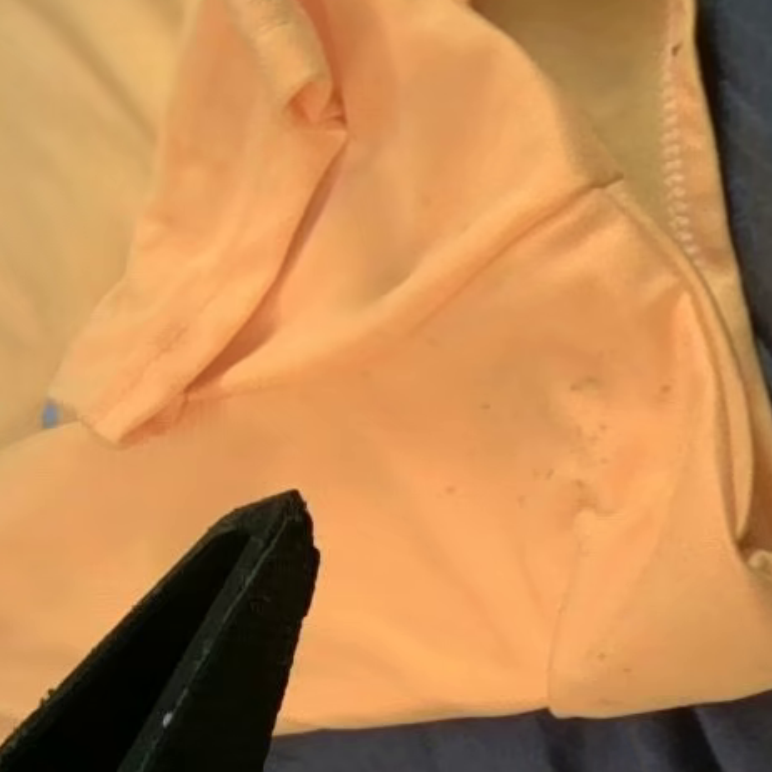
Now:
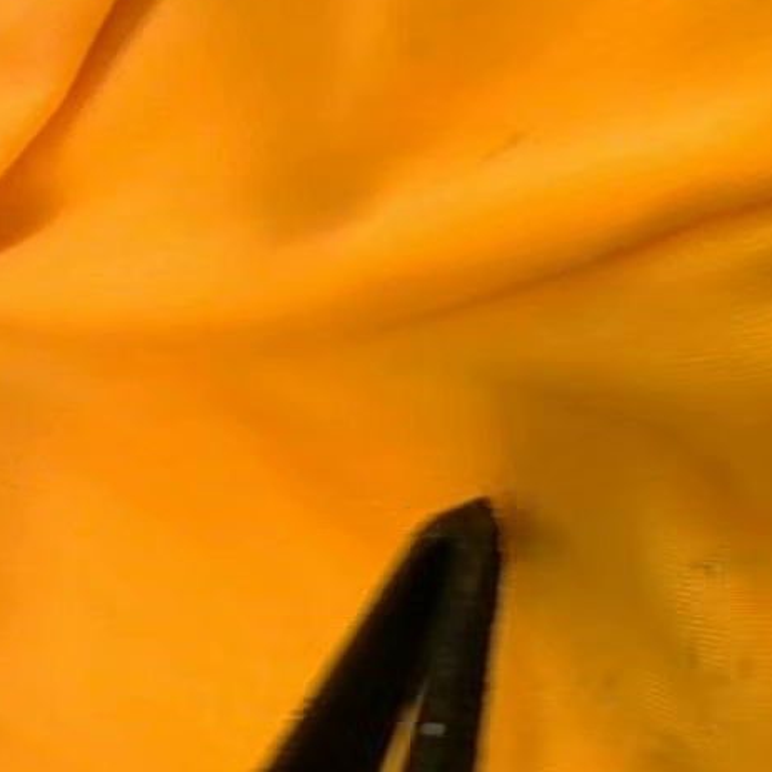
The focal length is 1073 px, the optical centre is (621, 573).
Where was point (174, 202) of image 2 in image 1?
[329, 305]
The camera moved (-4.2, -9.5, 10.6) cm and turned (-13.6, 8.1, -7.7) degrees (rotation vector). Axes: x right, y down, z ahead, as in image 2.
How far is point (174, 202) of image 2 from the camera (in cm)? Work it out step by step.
In image 1: (329, 305)
Lens distortion: small
Corrected for the turn = (329, 305) rotated by (13.6, -8.1, 7.7) degrees = (182, -67)
Parallax in y = -67 - 202 = -269 px
Pixels from centre = -67 - 573 = -640 px
Depth = (focal length * move down - pixels from centre * move ahead) / parallax = (1073 * (-9.5) - (-640) * 10.6) / (-269) = (-10193.5 - (-6784)) / (-269) = -3409.5 / (-269) = 12.7 cm
